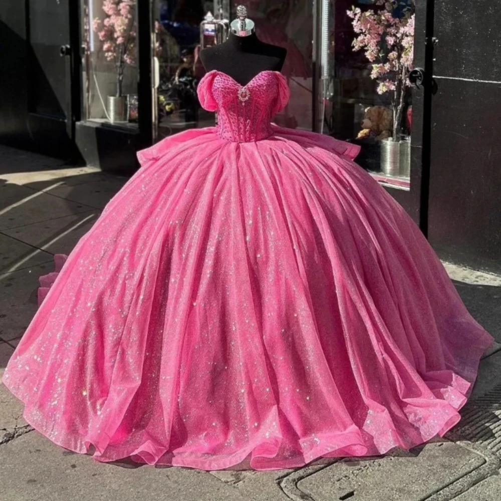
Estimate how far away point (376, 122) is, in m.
6.445
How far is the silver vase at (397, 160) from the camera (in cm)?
625.8
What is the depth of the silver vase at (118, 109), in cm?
893.0
